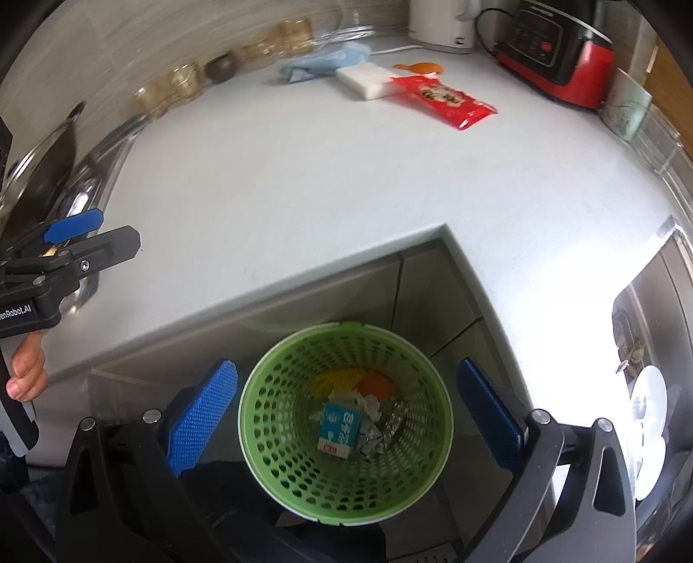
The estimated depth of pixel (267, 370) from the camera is 0.331 metres.
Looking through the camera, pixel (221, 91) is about 0.383 metres away.
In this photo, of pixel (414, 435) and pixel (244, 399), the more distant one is pixel (414, 435).
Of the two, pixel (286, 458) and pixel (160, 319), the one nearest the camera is pixel (160, 319).
